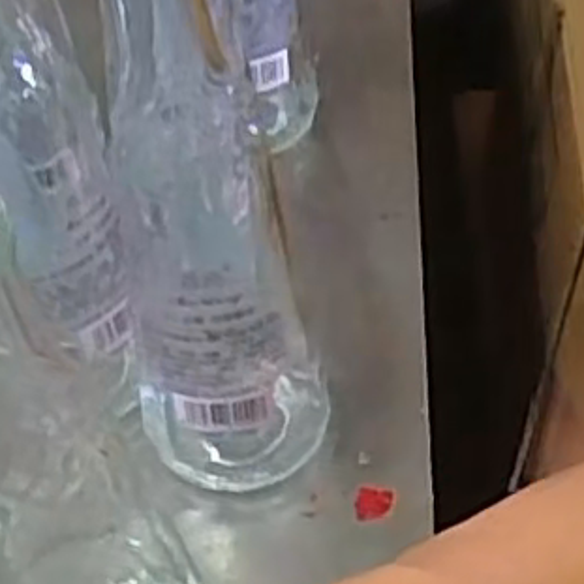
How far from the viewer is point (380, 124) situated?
583 mm

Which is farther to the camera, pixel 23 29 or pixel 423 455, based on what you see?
pixel 423 455

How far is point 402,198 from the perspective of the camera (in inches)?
20.44

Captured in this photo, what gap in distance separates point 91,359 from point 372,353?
0.375 ft

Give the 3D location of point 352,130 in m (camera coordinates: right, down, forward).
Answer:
(0.029, -0.078, 0.570)

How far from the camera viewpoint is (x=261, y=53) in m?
0.500

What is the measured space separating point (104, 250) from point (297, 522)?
11.9cm

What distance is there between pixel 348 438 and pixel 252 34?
7.03 inches

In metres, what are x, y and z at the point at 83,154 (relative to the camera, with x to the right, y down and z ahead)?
(-0.066, -0.043, 0.365)

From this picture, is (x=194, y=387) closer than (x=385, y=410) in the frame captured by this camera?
Yes

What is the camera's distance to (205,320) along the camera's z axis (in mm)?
355

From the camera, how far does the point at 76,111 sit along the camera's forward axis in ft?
1.178

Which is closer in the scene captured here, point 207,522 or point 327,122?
point 207,522

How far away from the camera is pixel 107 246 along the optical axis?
1.264 feet

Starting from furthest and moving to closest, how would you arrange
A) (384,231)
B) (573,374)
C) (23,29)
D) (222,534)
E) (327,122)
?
(573,374)
(327,122)
(384,231)
(222,534)
(23,29)

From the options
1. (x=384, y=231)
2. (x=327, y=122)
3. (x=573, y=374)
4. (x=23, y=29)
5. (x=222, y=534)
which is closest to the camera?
(x=23, y=29)

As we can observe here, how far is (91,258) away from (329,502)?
12.3cm

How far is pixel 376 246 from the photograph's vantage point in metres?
0.499

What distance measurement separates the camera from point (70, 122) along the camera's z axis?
36.0 centimetres

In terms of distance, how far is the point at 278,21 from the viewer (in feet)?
1.630

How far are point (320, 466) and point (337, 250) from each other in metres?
0.105

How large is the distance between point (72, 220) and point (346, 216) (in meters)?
0.166

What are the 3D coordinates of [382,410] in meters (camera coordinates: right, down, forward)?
(0.034, 0.045, 0.444)
